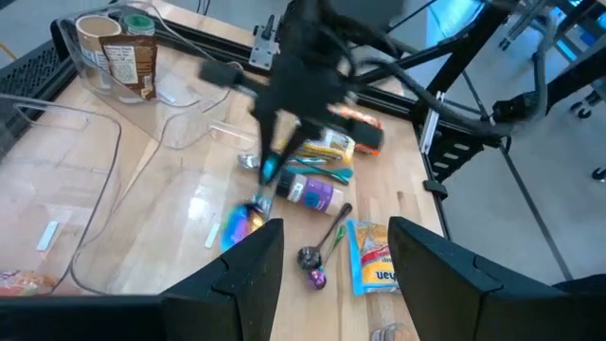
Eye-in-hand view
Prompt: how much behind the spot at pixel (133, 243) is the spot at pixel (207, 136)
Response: by 15 centimetres

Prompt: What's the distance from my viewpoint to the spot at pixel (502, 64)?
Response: The depth is 367 centimetres.

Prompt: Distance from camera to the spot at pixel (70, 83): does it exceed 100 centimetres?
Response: Nope

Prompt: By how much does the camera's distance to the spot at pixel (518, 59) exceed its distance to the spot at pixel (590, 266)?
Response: by 196 centimetres

